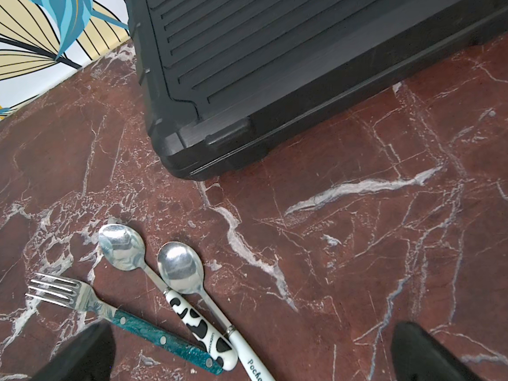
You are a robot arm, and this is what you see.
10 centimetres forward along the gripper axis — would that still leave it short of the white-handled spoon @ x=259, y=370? No.
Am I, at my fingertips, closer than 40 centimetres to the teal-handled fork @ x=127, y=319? Yes.
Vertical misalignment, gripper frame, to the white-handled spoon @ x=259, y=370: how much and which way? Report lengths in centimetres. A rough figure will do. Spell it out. Down thirteen centimetres.
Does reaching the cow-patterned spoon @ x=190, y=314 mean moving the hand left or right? Left.
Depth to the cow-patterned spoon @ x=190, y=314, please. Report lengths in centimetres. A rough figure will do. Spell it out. Twenty-five centimetres.
